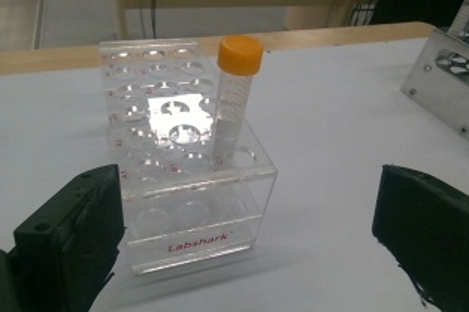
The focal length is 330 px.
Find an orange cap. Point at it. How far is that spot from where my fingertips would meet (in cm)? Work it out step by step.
Where the fingertips would meet: at (243, 183), depth ~ 11.2 cm
Orange cap: at (239, 54), depth ~ 14.6 cm
Ahead = object depth - fingertip depth = 14.6 - 11.2 = 3.4 cm
Right of the fingertips ~ 0.1 cm
Down from the fingertips ~ -5.7 cm
Straight-line distance = sqrt(ahead**2 + right**2 + down**2) = sqrt(3.4**2 + 0.1**2 + (-5.7)**2) = 6.6 cm
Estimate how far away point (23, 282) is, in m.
0.063
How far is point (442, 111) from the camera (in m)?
0.340
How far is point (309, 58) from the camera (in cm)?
41.8
